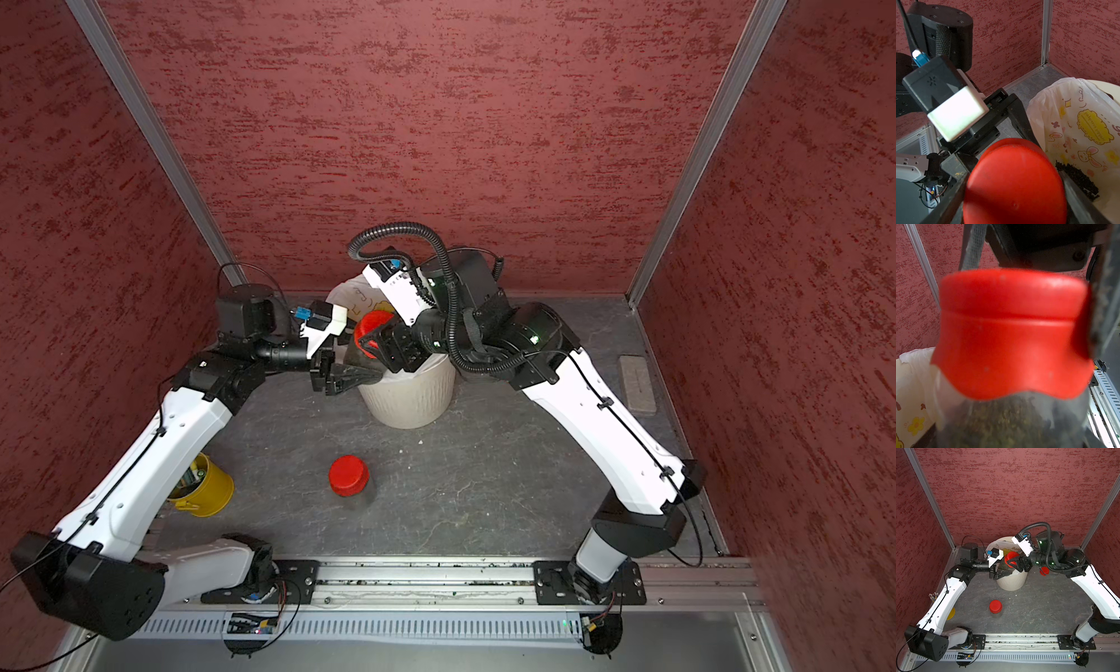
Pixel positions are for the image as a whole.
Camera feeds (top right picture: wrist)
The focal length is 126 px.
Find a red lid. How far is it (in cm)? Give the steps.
Pixel: (1015, 184)
Opposite edges: (967, 181), (1061, 181)
Apparent span = 1061 − 967 = 94 px
True span ≈ 5.9 cm
Distance = focal length × true span ÷ apparent span = 126 × 5.9 ÷ 94 = 7.9 cm
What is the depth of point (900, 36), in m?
0.418
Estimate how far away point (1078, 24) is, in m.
0.546
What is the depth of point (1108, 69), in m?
0.529
